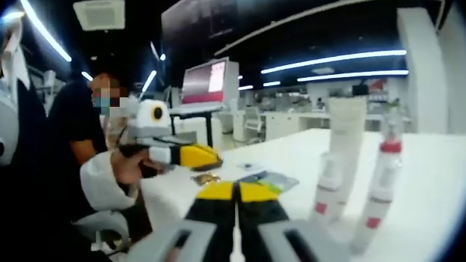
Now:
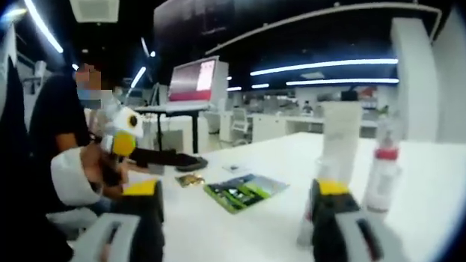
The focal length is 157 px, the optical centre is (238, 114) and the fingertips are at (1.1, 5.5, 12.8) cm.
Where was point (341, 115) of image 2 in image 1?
[344, 113]
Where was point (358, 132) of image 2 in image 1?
[363, 127]
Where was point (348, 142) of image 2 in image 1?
[352, 138]
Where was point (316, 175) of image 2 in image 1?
[321, 171]
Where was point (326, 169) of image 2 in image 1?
[330, 165]
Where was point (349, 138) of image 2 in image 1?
[353, 134]
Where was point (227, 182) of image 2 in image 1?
[241, 179]
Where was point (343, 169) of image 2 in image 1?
[347, 164]
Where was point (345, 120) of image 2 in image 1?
[348, 118]
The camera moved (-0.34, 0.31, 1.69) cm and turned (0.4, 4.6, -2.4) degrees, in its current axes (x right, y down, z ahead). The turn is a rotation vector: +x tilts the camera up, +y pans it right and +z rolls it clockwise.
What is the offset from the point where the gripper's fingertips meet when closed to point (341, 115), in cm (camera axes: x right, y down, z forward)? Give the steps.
In image 1: (344, 113)
Lens distortion: too large to triangulate
Depth by eye ≈ 17.4 cm
Right of the camera ≈ 13.6 cm
Down from the camera ≈ 0.1 cm
Offset = (right, down, depth) − fingertips = (13.6, 0.1, 17.4) − (1.1, 5.5, 12.8) = (12.5, -5.4, 4.6) cm
Between the fingers? no
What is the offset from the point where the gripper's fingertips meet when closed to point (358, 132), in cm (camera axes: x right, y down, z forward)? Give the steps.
In image 1: (363, 127)
Lens distortion: too large to triangulate
Depth by eye ≈ 16.0 cm
Right of the camera ≈ 15.8 cm
Down from the camera ≈ 2.4 cm
Offset = (right, down, depth) − fingertips = (15.8, 2.4, 16.0) − (1.1, 5.5, 12.8) = (14.7, -3.1, 3.2) cm
Between the fingers? no
